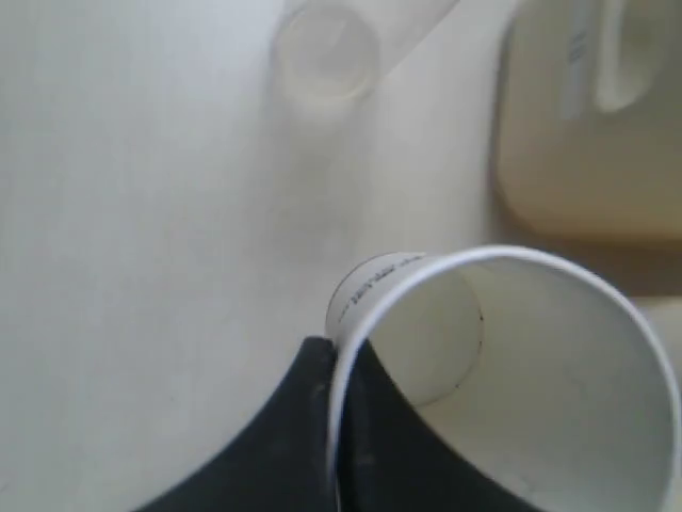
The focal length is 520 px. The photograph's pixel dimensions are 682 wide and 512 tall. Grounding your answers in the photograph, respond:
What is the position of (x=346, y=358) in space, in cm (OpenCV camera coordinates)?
(0.1, 2.4, 10.2)

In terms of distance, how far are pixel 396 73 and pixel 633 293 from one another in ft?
0.67

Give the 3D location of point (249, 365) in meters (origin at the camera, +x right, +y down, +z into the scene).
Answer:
(-0.047, 0.069, 0.276)

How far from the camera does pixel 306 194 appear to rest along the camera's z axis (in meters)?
0.29

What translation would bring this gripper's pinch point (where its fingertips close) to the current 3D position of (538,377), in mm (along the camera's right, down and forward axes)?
(53, 6, 20)

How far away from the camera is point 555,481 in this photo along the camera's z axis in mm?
125

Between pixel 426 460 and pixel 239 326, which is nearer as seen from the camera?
pixel 426 460

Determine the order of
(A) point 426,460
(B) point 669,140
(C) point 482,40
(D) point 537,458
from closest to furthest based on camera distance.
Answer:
(A) point 426,460 < (D) point 537,458 < (B) point 669,140 < (C) point 482,40

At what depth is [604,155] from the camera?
22.4 centimetres

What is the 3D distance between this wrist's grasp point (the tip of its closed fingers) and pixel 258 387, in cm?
16.9

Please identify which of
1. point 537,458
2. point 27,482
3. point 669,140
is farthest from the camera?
point 27,482

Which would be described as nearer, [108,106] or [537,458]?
[537,458]

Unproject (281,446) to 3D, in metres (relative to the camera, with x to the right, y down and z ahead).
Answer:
(-0.008, 0.030, 0.074)

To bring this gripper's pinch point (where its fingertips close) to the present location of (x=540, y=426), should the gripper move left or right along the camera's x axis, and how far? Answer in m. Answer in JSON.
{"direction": "right", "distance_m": 0.052}

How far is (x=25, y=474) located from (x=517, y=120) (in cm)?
30.0

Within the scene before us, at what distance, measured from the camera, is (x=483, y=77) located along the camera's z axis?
1.047 feet

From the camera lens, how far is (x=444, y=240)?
1.018 feet

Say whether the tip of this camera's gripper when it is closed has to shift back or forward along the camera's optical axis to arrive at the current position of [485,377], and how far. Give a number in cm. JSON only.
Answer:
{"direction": "forward", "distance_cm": 3.9}

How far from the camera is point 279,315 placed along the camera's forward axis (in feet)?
0.93

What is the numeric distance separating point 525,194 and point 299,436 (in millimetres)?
240

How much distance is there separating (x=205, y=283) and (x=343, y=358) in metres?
0.18

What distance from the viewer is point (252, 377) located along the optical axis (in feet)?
0.91

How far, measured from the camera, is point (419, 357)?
0.17 meters

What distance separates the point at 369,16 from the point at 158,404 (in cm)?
20.8

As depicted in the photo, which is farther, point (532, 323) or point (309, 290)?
point (309, 290)

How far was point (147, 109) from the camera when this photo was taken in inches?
10.60

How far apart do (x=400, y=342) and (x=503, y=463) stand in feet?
0.15
